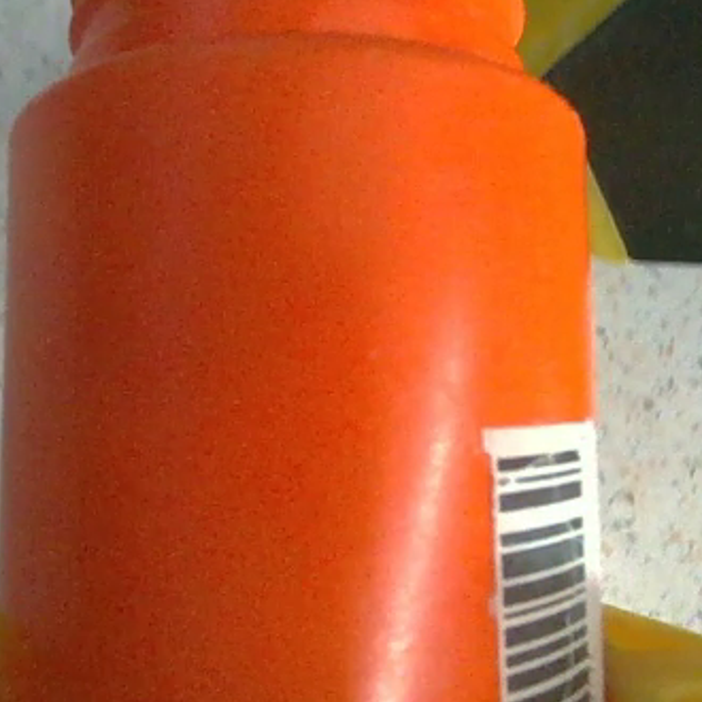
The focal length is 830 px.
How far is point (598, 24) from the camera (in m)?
0.121
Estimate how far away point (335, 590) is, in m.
0.051
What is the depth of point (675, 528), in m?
0.215
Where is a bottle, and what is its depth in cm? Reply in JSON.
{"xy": [286, 379], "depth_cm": 5.3}
